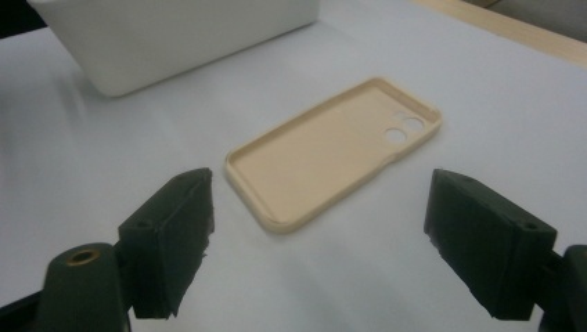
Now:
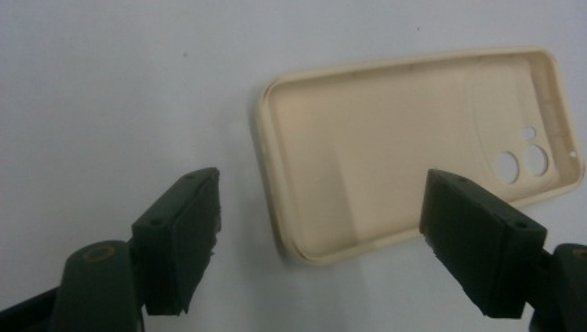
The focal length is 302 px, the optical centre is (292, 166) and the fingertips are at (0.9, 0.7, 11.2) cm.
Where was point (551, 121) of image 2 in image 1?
[409, 103]
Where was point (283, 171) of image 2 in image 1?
[254, 194]
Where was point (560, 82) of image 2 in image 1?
[396, 84]
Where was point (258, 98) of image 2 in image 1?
[224, 165]
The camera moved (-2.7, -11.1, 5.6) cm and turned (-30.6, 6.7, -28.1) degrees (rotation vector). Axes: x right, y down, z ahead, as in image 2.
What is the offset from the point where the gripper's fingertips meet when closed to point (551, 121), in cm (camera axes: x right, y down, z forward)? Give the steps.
Match in image 1: (409, 103)
Lens distortion: small
Without the rotation = (409, 103) rotated by (30.6, -6.7, 28.1) degrees = (455, -15)
Parallax in y = -15 − 121 = -136 px
Pixels from centre = -15 − 166 = -181 px
Depth = (focal length × move down − pixels from centre × move ahead) / parallax = (302 × (-11.1) − (-181) × 5.6) / (-136) = (-3352.2 − (-1013.6)) / (-136) = -2338.6 / (-136) = 17.2 cm
Right of the camera ≈ 14.9 cm
Down from the camera ≈ -2.6 cm
Offset = (right, down, depth) − fingertips = (14.9, -2.6, 17.2) − (0.9, 0.7, 11.2) = (14.0, -3.3, 6.0) cm
Between the fingers? no
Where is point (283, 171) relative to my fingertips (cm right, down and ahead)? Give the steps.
Match in image 1: (254, 194)
Lens distortion: small
Without the rotation = (254, 194) rotated by (30.6, -6.7, 28.1) degrees = (245, -7)
Parallax in y = -7 − 171 = -178 px
Pixels from centre = -7 − 166 = -173 px
Depth = (focal length × move down − pixels from centre × move ahead) / parallax = (302 × (-11.1) − (-173) × 5.6) / (-178) = (-3352.2 − (-968.8)) / (-178) = -2383.4 / (-178) = 13.4 cm
Right of the camera = (x − centre x) × depth / focal length = (283 − 292) × 13.4 / 302 = -0.4 cm
Down from the camera = (y − centre y) × depth / focal length = (171 − 166) × 13.4 / 302 = 0.2 cm
Offset = (right, down, depth) − fingertips = (-0.4, 0.2, 13.4) − (0.9, 0.7, 11.2) = (-1.3, -0.5, 2.2) cm
Between the fingers? no
